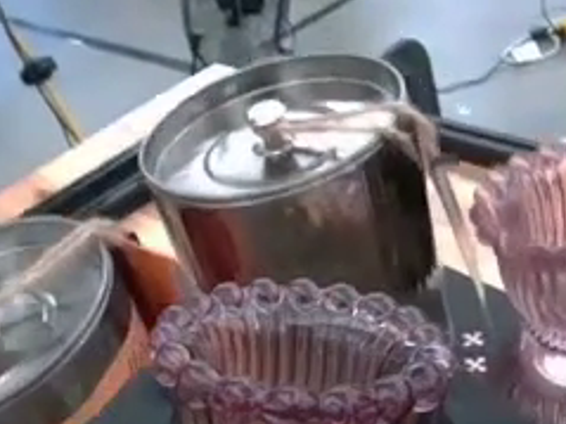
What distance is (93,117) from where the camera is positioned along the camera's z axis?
3244mm

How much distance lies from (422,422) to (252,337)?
3.0cm

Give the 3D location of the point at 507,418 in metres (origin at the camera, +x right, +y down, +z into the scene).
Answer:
(0.024, 0.022, 0.084)

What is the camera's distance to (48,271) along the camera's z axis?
178 mm

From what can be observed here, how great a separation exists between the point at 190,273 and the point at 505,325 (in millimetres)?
102

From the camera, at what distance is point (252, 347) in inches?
4.27

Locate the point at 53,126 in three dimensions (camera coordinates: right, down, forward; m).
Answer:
(-1.013, -0.373, 3.307)

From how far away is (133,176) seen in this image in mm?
697

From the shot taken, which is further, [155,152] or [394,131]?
[155,152]

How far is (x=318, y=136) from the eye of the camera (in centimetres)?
20.0

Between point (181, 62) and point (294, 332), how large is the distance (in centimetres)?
346.0

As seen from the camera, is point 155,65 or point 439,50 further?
point 155,65

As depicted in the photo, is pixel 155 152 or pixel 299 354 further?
pixel 155 152

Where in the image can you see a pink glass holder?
(304, 399)

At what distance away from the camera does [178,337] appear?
10.3cm

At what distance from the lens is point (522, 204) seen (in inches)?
6.32

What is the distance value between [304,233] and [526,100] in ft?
7.635

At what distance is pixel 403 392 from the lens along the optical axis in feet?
0.297
